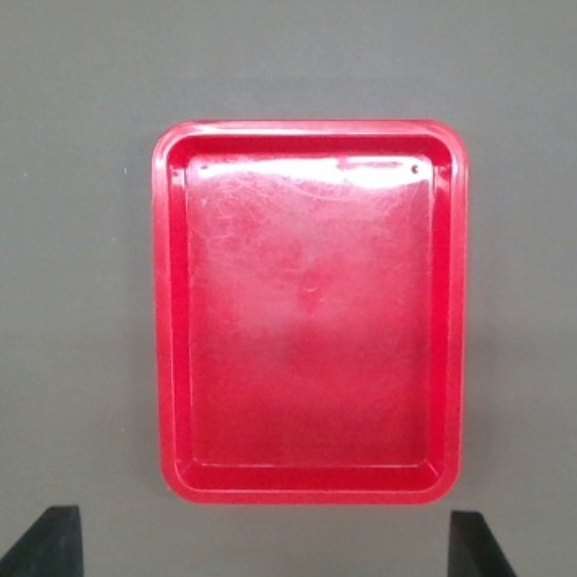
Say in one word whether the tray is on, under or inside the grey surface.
On
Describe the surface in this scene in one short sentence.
The surface is plain, smooth and grey.
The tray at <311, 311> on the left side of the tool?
no
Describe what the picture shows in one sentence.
An empty red rectangular plastic tray sits on a plain grey surface, with two dark gripper fingertips visible at the bottom corners.
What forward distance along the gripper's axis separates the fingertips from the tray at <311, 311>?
0.402 m
